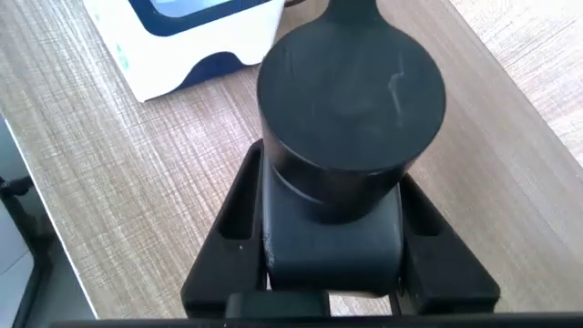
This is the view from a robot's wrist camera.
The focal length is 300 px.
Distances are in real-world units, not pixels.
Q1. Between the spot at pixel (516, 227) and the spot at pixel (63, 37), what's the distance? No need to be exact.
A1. They're about 42 cm apart.

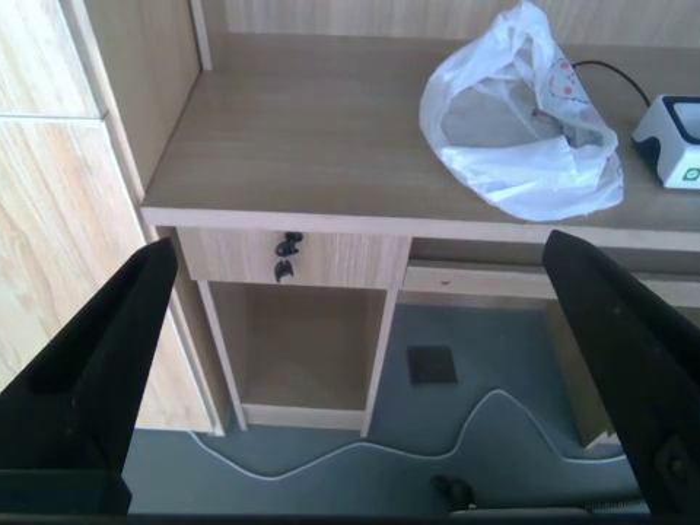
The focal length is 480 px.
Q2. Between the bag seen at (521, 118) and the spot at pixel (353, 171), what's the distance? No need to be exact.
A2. They're about 27 cm apart.

